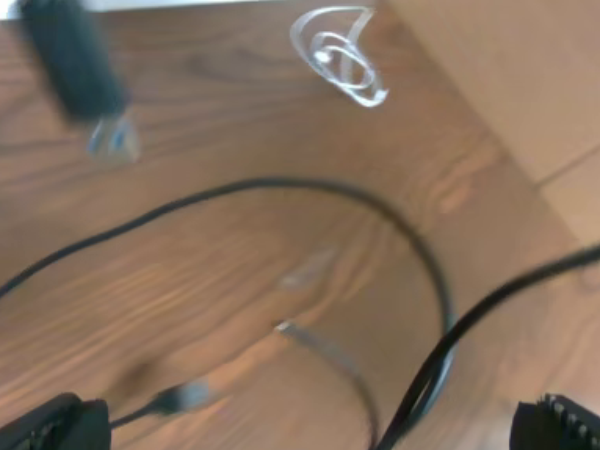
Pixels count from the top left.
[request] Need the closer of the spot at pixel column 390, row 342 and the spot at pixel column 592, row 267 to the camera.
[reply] spot at pixel column 390, row 342
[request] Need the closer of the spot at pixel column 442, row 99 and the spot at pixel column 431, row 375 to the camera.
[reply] spot at pixel column 431, row 375
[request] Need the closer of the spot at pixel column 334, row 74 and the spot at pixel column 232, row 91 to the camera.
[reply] spot at pixel column 232, row 91
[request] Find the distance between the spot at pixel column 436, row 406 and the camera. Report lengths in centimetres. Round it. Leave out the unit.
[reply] 46
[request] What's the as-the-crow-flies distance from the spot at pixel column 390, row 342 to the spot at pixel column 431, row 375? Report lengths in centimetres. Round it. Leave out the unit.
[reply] 5
